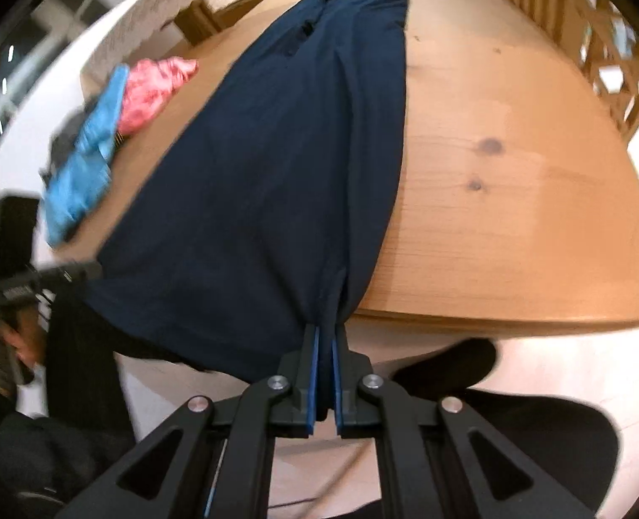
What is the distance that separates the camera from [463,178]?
7.14 inches

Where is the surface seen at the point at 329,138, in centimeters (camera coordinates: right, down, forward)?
(0.8, -10.4, 20.5)

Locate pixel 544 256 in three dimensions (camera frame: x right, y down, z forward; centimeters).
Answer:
(16.5, -0.4, 13.7)

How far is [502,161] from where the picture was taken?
173mm

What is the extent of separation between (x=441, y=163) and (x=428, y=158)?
12 millimetres

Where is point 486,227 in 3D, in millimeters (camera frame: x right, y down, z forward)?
(125, -25, 164)

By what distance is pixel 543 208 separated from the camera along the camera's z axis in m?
0.15

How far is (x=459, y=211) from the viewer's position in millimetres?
175

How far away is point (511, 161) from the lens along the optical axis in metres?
0.17

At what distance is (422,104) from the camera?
22.0 cm

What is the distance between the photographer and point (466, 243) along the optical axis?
167 millimetres

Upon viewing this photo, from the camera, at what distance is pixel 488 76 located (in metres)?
0.21

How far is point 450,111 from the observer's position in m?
0.21
